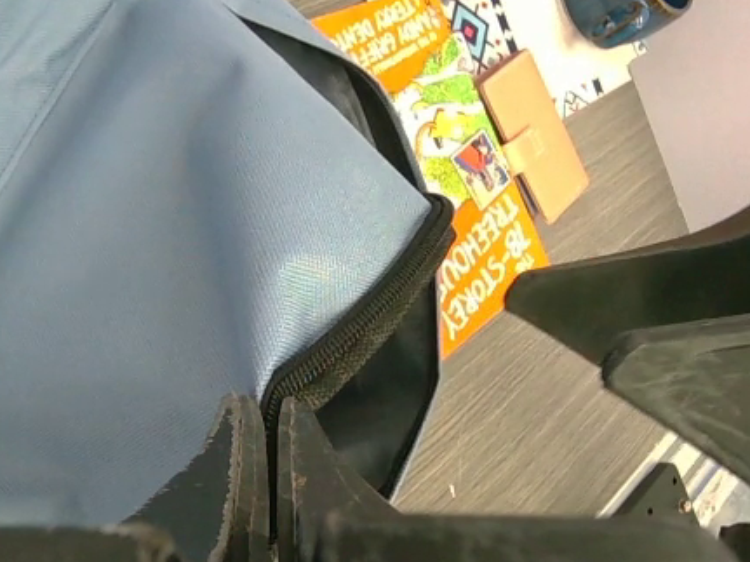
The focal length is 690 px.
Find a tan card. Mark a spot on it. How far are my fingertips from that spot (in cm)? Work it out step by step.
Where the fingertips would meet: at (269, 413), depth ~ 14.9 cm
Tan card: at (531, 133), depth ~ 45.1 cm
Forward = object depth - fingertip depth = 45.1 - 14.9 = 30.2 cm
Right of the fingertips ~ 16.7 cm
Down from the fingertips ~ -14.8 cm
Straight-line distance = sqrt(forward**2 + right**2 + down**2) = sqrt(30.2**2 + 16.7**2 + (-14.8)**2) = 37.5 cm
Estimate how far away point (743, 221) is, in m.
0.224
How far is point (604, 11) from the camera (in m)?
0.496
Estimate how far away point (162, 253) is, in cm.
20.7
